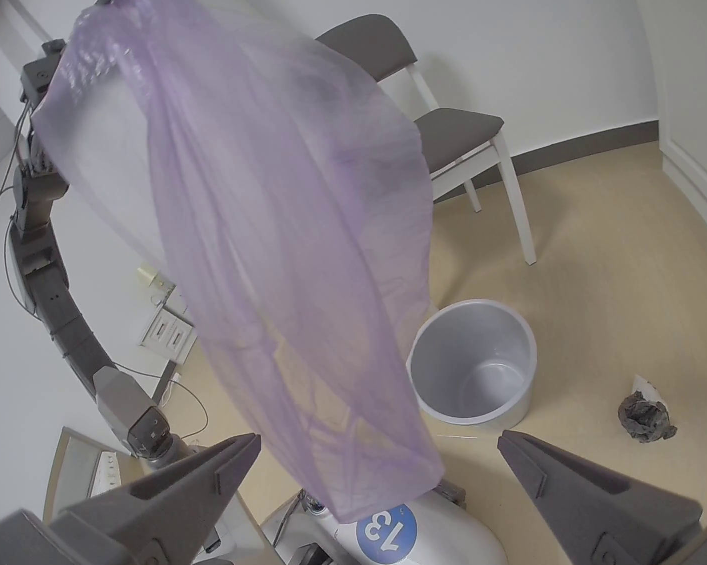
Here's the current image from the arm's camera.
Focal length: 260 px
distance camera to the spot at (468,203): 1023mm
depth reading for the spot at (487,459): 433mm
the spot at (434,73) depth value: 753mm
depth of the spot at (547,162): 837mm
